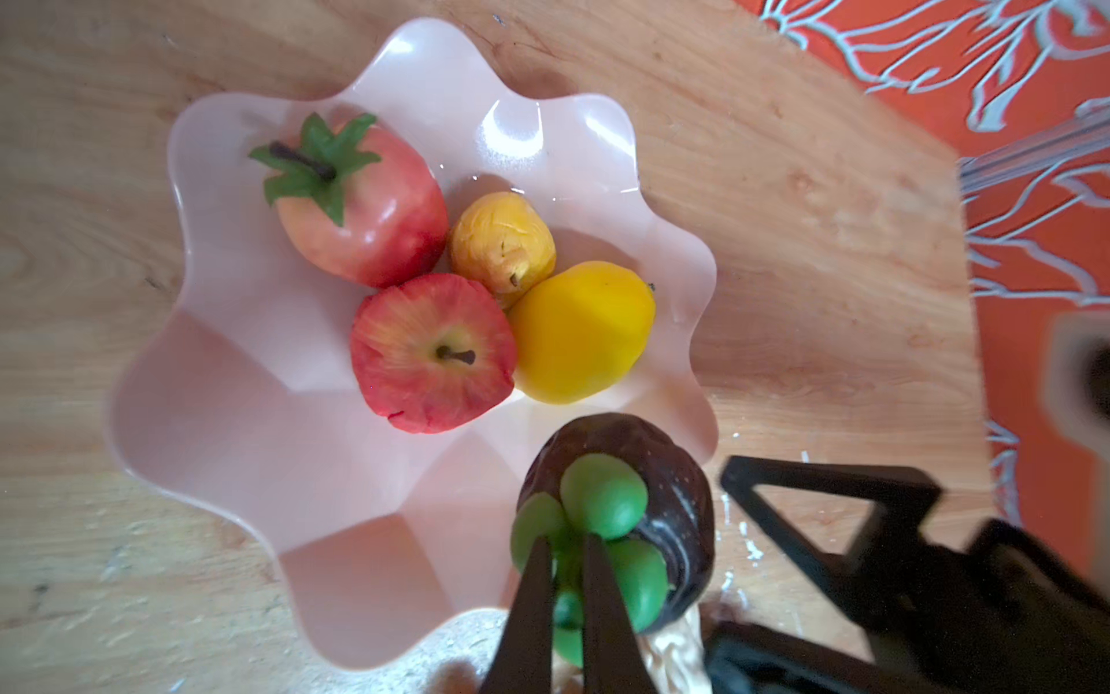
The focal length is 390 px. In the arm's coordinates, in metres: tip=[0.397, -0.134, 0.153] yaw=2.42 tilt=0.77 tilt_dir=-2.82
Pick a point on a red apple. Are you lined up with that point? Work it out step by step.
Red apple: at (432, 354)
Where the gripper would land if lowered straight down: (461, 479)
Error right in the image ≈ -0.025 m
Error up in the image ≈ 0.053 m
Image right, in the arm's axes = (cos(yaw), sin(yaw)) = (cos(2.42), sin(2.42)) = (-0.751, 0.661)
Image up, in the arm's axes = (-sin(yaw), cos(yaw)) = (-0.661, -0.751)
Move = error right × image right + error up × image up = -0.025 × (-0.751, 0.661) + 0.053 × (-0.661, -0.751) = (-0.016, -0.056) m
Target = tip + move = (0.397, -0.134) + (-0.016, -0.056) = (0.381, -0.190) m
Length of the move = √((-0.016)² + (-0.056)²) = 0.058 m
Lined up (within 0.02 m)? 0.058 ≥ 0.02, so no
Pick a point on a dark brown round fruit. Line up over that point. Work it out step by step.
Dark brown round fruit: at (668, 480)
Where the gripper would land if lowered straight down: (461, 479)
Error right in the image ≈ 0.029 m
Error up in the image ≈ 0.015 m
Image right, in the arm's axes = (cos(yaw), sin(yaw)) = (cos(2.42), sin(2.42)) = (-0.751, 0.661)
Image up, in the arm's axes = (-sin(yaw), cos(yaw)) = (-0.661, -0.751)
Move = error right × image right + error up × image up = 0.029 × (-0.751, 0.661) + 0.015 × (-0.661, -0.751) = (-0.032, 0.008) m
Target = tip + move = (0.397, -0.134) + (-0.032, 0.008) = (0.365, -0.126) m
Length of the move = √((-0.032)² + 0.008²) = 0.033 m
Lined up before moving (within 0.02 m)? 0.033 ≥ 0.02, so no
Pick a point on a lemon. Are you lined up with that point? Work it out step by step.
Lemon: at (578, 329)
Where the gripper would land if lowered straight down: (461, 479)
Error right in the image ≈ 0.043 m
Error up in the image ≈ 0.068 m
Image right, in the arm's axes = (cos(yaw), sin(yaw)) = (cos(2.42), sin(2.42)) = (-0.751, 0.661)
Image up, in the arm's axes = (-sin(yaw), cos(yaw)) = (-0.661, -0.751)
Move = error right × image right + error up × image up = 0.043 × (-0.751, 0.661) + 0.068 × (-0.661, -0.751) = (-0.077, -0.023) m
Target = tip + move = (0.397, -0.134) + (-0.077, -0.023) = (0.320, -0.157) m
Length of the move = √((-0.077)² + (-0.023)²) = 0.080 m
Lined up (within 0.02 m)? 0.080 ≥ 0.02, so no
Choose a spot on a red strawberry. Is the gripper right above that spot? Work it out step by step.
Red strawberry: at (373, 216)
Where the gripper would land if lowered straight down: (461, 479)
Error right in the image ≈ -0.049 m
Error up in the image ≈ 0.098 m
Image right, in the arm's axes = (cos(yaw), sin(yaw)) = (cos(2.42), sin(2.42)) = (-0.751, 0.661)
Image up, in the arm's axes = (-sin(yaw), cos(yaw)) = (-0.661, -0.751)
Move = error right × image right + error up × image up = -0.049 × (-0.751, 0.661) + 0.098 × (-0.661, -0.751) = (-0.028, -0.106) m
Target = tip + move = (0.397, -0.134) + (-0.028, -0.106) = (0.369, -0.240) m
Length of the move = √((-0.028)² + (-0.106)²) = 0.110 m
Lined up (within 0.02 m)? 0.110 ≥ 0.02, so no
